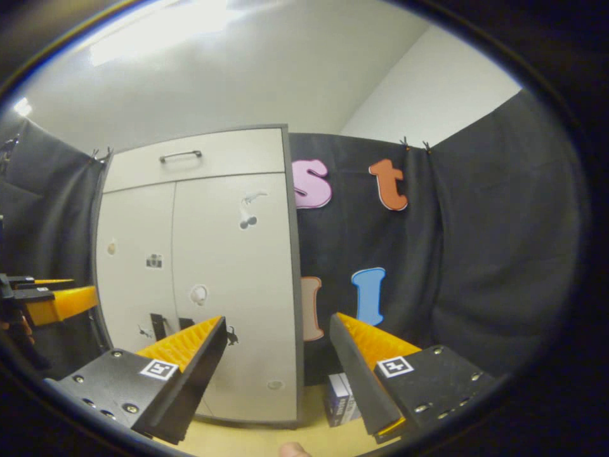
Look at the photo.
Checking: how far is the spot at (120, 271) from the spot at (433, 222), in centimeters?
Around 116.9 centimeters
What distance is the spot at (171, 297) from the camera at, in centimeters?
Around 33.8 centimeters
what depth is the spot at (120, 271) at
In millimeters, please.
Around 318 millimeters
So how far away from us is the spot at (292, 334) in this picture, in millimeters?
Around 367 millimeters
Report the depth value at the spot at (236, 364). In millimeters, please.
Around 332 millimeters
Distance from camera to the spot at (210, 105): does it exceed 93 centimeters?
Yes
